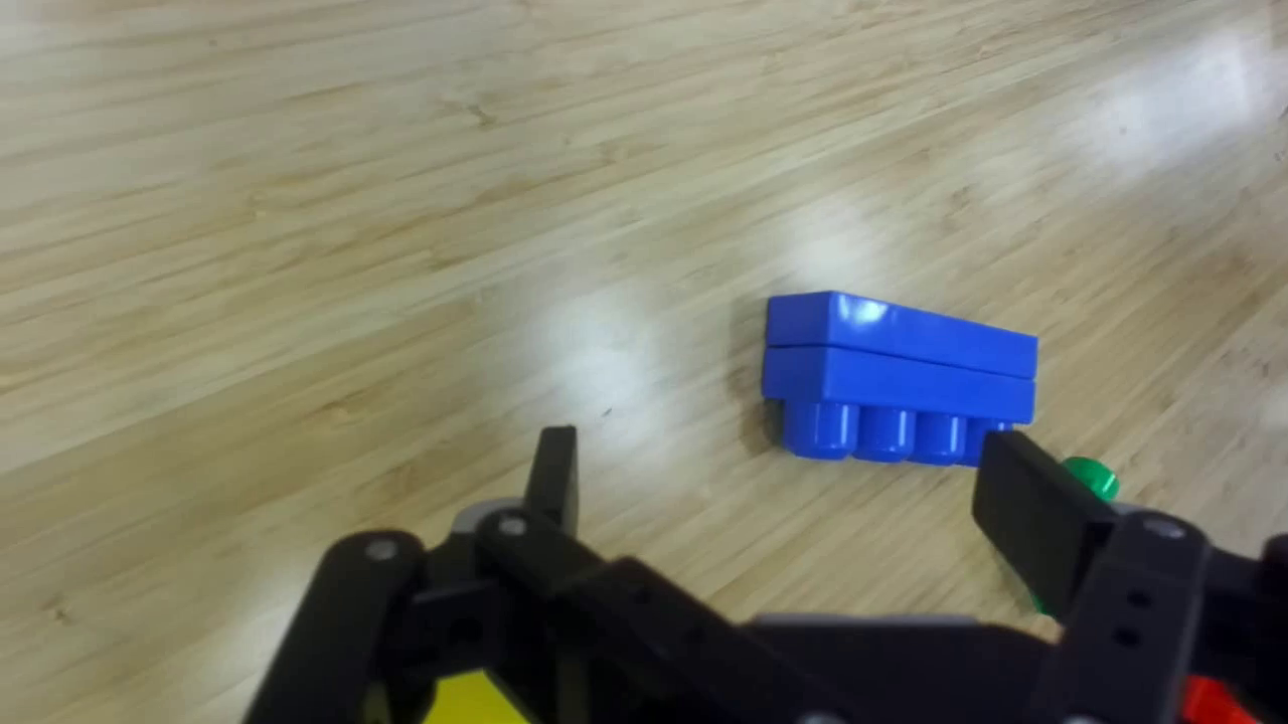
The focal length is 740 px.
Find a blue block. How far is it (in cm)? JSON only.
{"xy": [825, 318], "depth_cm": 25.9}
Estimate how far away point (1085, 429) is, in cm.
41.7
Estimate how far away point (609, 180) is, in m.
0.241
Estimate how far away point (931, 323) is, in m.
0.286
